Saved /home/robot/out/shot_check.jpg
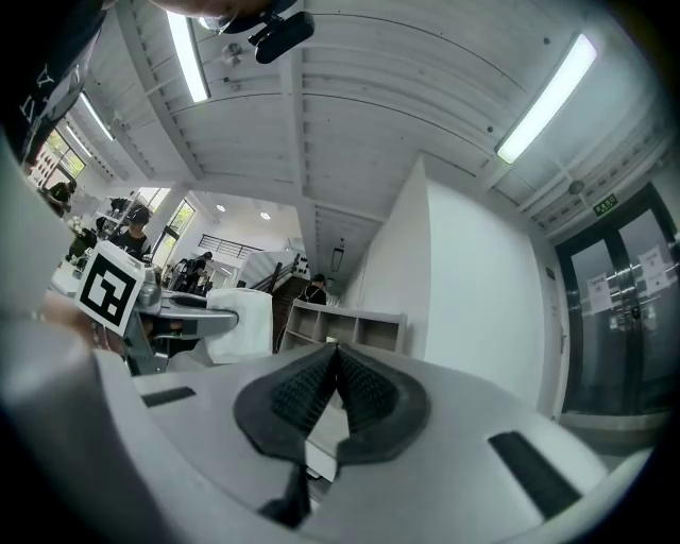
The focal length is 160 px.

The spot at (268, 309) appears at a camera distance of 0.2 m.
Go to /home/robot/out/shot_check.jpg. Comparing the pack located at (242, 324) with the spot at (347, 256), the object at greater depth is the spot at (347, 256).
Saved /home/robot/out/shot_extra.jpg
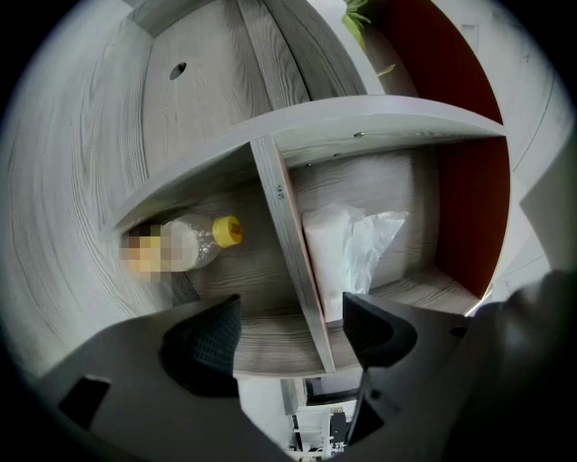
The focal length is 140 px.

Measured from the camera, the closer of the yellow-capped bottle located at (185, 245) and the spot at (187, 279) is the yellow-capped bottle located at (185, 245).
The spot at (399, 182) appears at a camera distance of 0.2 m.
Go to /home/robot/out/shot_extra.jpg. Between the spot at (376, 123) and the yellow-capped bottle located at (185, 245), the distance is 0.2 m.
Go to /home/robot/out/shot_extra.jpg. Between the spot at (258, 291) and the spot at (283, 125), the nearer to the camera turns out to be the spot at (283, 125).
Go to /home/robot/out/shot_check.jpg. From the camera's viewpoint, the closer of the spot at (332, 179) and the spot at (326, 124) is the spot at (326, 124).
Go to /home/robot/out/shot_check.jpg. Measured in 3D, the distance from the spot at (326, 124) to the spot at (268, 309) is 1.8 m.
